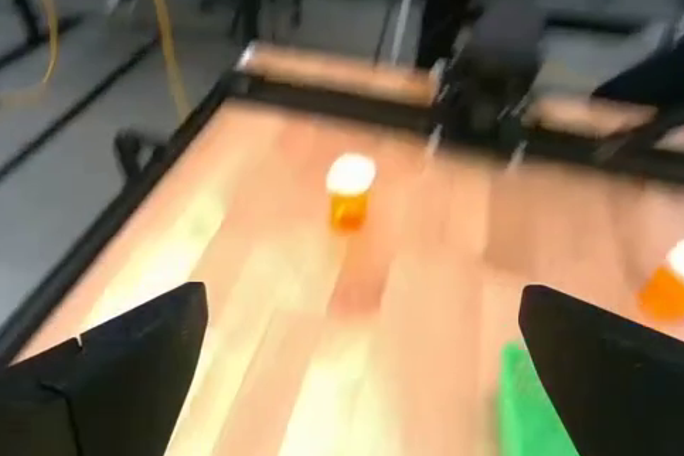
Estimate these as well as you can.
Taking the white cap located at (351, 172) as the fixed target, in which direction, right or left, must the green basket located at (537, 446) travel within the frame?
Left
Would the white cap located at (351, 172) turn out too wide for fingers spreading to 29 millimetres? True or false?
True
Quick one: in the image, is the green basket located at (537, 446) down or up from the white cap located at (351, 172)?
Down
